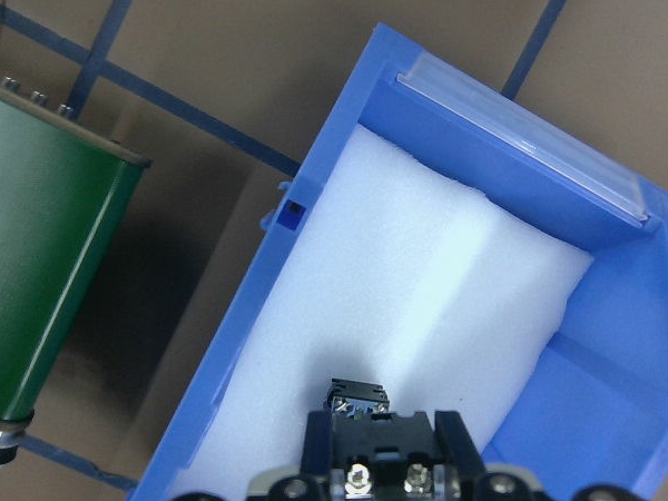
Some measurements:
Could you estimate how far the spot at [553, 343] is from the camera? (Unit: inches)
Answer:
13.1 in.
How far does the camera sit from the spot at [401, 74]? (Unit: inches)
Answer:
10.5 in.
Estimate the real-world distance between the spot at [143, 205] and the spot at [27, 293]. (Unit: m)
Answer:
0.087 m.
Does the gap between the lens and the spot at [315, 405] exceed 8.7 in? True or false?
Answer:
True.
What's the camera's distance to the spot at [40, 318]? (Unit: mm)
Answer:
265 mm.
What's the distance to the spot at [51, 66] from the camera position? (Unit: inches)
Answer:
12.3 in.
